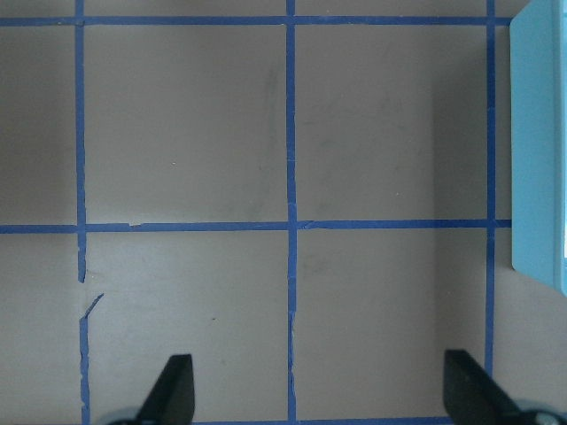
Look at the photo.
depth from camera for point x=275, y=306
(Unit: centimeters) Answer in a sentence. It's roughly 49.0 centimeters from the lens.
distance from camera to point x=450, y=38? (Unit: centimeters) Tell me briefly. 48.3 centimeters, roughly.
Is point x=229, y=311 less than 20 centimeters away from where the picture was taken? no
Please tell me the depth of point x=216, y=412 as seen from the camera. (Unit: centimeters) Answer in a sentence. The depth is 49.2 centimeters.
